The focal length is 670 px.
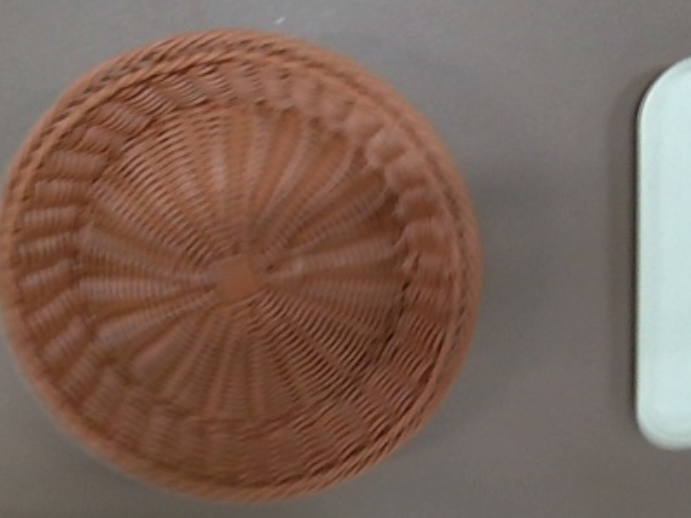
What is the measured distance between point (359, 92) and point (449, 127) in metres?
0.089

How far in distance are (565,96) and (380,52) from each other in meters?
0.119

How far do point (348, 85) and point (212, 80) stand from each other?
80 millimetres

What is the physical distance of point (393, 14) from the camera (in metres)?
0.423

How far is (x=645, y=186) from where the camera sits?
0.454 meters

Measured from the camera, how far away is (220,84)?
391mm

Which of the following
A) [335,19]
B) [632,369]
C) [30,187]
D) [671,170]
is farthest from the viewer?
[632,369]

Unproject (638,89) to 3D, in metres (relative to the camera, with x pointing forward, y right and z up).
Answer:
(0.442, 0.181, 0.104)

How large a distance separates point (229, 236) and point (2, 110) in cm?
16.3

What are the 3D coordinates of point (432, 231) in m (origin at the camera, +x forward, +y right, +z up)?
(0.410, 0.051, 0.016)

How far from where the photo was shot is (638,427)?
499 mm

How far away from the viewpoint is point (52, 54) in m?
0.415

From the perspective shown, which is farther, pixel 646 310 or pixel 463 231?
pixel 646 310

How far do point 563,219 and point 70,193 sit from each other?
318 millimetres

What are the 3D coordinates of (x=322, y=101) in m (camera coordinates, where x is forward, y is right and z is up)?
(0.395, -0.014, 0.089)

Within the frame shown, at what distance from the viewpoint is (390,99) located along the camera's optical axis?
1.229 ft

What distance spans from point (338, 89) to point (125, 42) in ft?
0.469

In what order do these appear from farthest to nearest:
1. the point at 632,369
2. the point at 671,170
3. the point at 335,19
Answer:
the point at 632,369, the point at 671,170, the point at 335,19

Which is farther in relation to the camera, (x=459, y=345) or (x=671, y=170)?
(x=671, y=170)

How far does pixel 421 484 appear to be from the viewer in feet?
1.645

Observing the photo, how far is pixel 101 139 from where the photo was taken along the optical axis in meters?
0.398

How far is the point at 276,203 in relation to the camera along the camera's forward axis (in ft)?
1.412
